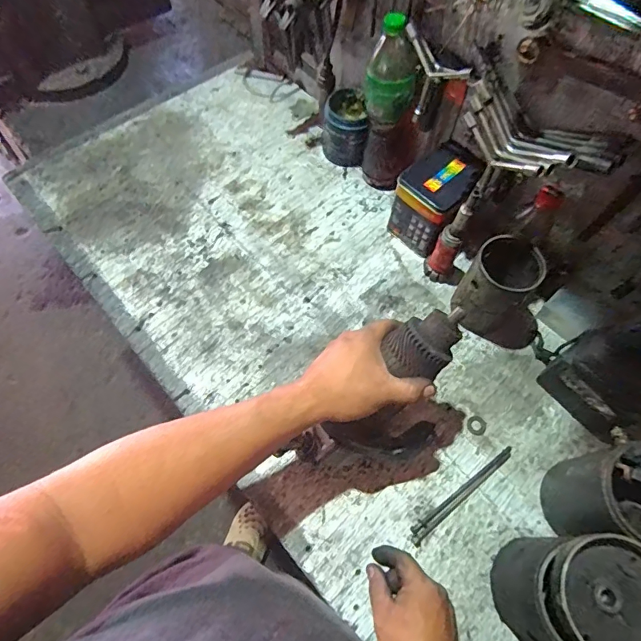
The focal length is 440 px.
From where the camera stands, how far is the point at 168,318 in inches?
27.42

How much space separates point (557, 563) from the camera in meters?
0.447

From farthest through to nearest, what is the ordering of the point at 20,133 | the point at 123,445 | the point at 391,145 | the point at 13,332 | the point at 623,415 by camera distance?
the point at 13,332 → the point at 20,133 → the point at 391,145 → the point at 623,415 → the point at 123,445

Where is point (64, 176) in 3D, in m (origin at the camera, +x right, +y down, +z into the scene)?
(-0.472, -0.267, 0.822)

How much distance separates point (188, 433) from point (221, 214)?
1.599 feet

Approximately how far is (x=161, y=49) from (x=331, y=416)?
40.02 inches

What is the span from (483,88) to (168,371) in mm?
571

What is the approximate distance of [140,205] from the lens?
79.3cm

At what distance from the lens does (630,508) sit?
0.457 m

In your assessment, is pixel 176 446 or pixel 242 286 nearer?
pixel 176 446

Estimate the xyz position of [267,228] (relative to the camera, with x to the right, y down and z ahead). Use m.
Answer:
(-0.093, -0.163, 0.782)

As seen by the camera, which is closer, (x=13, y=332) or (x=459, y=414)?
(x=459, y=414)

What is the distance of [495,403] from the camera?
65.1 cm

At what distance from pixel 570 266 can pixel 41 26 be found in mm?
1089

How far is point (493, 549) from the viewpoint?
56.8 cm

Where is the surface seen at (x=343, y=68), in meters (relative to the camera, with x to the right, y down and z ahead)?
(0.042, -0.461, 0.812)

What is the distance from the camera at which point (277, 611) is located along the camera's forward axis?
13.57 inches

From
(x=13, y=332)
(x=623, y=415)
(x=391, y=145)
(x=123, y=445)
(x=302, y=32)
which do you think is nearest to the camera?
(x=123, y=445)

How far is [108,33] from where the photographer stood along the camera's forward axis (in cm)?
97.9

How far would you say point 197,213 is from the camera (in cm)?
79.3

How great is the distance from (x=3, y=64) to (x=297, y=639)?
113.3 centimetres

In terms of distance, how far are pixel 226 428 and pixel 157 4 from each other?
110.2 centimetres
